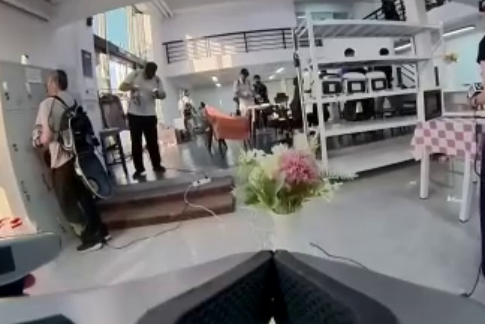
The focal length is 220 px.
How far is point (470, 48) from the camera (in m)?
4.076
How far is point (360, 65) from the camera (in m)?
2.627
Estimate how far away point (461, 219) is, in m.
1.409
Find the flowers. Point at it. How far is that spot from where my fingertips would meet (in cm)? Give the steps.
Where the fingertips would meet: at (263, 250), depth ≈ 10.7 cm
Flowers: at (277, 176), depth ≈ 34.1 cm
Ahead = object depth - fingertip depth = 34.1 - 10.7 = 23.4 cm
Right of the fingertips ≈ 0.7 cm
Down from the fingertips ≈ -0.4 cm
Distance = sqrt(ahead^2 + right^2 + down^2) = sqrt(23.4^2 + 0.7^2 + (-0.4)^2) = 23.4 cm
